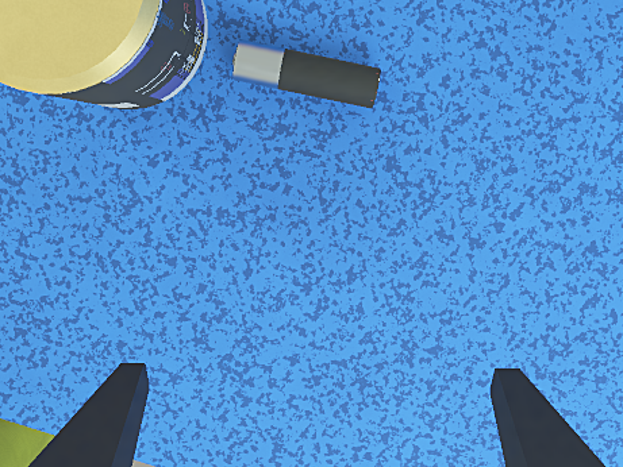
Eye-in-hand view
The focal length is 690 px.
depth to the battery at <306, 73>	30.9 cm
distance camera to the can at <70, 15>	21.6 cm
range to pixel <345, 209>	33.5 cm
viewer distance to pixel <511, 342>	34.4 cm
